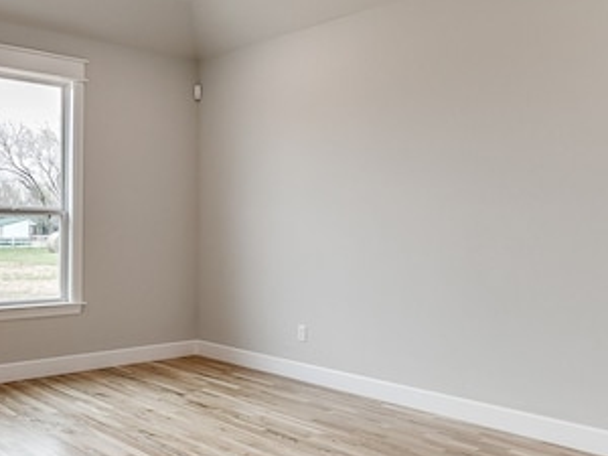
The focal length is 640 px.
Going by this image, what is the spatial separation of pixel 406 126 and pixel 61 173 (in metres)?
2.77

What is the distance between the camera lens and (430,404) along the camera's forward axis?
4.43 metres

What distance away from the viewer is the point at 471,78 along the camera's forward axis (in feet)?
14.1

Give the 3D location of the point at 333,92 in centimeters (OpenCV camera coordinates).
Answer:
(19, -104, 500)

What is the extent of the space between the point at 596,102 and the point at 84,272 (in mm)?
3822

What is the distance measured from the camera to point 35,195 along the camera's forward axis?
496 centimetres

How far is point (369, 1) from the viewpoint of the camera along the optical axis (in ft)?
15.3

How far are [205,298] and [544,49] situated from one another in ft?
11.4

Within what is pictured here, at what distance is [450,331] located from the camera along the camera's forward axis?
437 centimetres

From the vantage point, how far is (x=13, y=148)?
190 inches

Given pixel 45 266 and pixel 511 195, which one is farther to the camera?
pixel 45 266

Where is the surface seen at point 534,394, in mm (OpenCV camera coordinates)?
(1289, 962, 4035)

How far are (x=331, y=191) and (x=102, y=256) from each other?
2019 mm

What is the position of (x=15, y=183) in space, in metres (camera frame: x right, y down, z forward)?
(-2.33, -0.36, 4.83)

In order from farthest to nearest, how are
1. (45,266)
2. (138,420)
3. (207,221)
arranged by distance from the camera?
(207,221)
(45,266)
(138,420)

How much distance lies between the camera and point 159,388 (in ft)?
15.5

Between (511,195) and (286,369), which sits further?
(286,369)

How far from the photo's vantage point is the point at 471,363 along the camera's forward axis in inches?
169

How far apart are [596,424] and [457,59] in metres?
2.29

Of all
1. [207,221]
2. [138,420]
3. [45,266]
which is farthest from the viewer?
[207,221]

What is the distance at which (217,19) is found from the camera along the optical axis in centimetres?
536

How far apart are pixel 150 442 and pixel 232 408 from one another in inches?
33.6

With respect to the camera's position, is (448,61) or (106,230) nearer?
(448,61)
